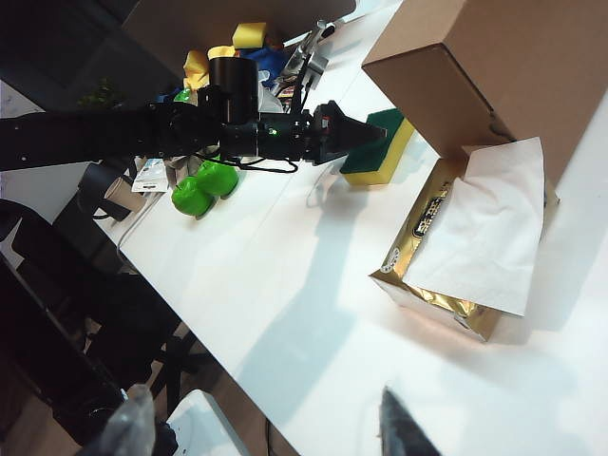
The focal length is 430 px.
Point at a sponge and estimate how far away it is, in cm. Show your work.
Location: (250, 33)
Opposite edges: (249, 23), (249, 47)
Apparent span = 47 - 23 = 24 px
True span ≈ 6.1 cm
Depth = focal length · true span / apparent span = 430 · 6.1 / 24 = 109.3 cm
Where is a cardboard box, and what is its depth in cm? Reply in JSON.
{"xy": [480, 71], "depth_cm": 29.7}
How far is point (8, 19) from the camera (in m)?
3.167
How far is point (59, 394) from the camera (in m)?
0.445
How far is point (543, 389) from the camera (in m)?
0.289
